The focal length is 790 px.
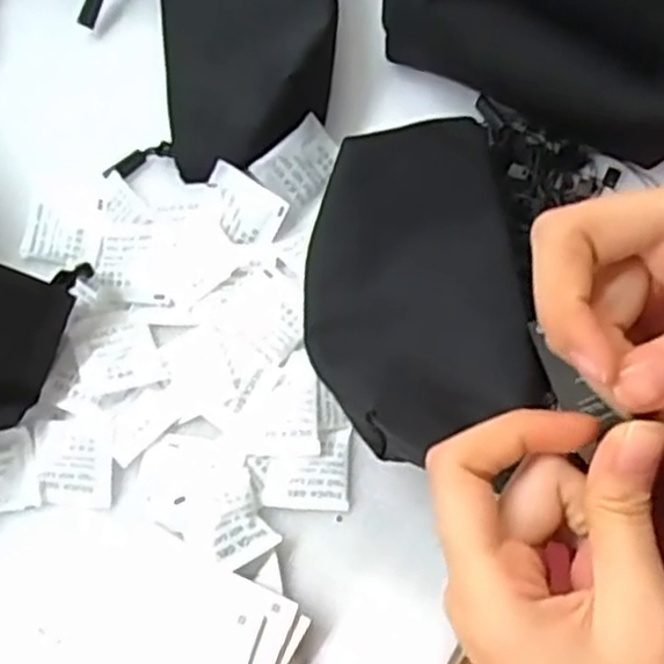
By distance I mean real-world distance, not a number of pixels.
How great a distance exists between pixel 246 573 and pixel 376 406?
0.407 ft

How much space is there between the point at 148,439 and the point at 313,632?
0.399ft

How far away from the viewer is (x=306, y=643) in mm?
374

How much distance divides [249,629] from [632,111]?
0.982 feet

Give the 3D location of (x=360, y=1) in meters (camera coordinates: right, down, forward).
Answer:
(0.016, -0.183, 0.434)

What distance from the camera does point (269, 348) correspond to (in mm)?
386

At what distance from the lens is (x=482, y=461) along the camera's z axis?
0.226m

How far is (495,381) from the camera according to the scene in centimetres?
32.7

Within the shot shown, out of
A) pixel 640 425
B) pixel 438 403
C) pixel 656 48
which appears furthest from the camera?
pixel 656 48

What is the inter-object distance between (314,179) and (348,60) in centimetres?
8.7

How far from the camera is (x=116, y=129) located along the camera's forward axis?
41.9 centimetres

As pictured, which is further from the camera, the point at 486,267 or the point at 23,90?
the point at 23,90

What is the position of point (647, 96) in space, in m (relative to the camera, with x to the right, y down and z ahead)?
(0.147, -0.110, 0.366)

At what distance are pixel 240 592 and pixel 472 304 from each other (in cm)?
16.8

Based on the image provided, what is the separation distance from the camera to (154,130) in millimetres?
416

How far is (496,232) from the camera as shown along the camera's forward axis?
0.370m

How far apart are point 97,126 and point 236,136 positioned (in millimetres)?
84

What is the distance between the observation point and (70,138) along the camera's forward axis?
0.421 metres

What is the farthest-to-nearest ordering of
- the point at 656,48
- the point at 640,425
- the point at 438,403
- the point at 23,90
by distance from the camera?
the point at 23,90, the point at 656,48, the point at 438,403, the point at 640,425

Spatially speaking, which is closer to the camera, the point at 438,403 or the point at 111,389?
the point at 438,403

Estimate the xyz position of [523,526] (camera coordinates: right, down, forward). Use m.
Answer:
(0.056, 0.057, 0.231)

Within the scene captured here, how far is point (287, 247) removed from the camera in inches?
15.72

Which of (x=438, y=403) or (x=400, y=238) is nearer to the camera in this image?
(x=438, y=403)
